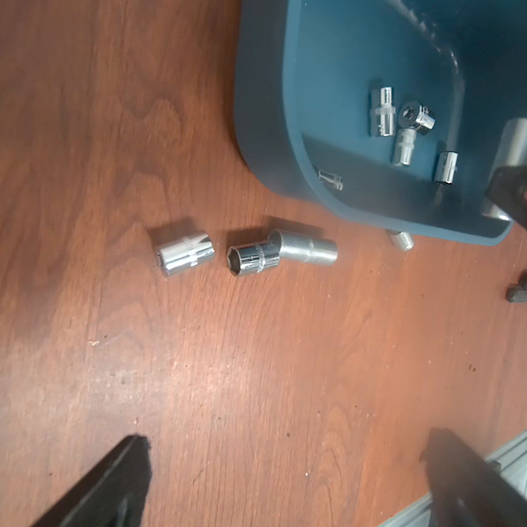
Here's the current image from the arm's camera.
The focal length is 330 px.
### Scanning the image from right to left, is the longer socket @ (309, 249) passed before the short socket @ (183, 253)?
yes

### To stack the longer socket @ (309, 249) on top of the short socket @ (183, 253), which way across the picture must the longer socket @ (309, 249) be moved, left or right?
left

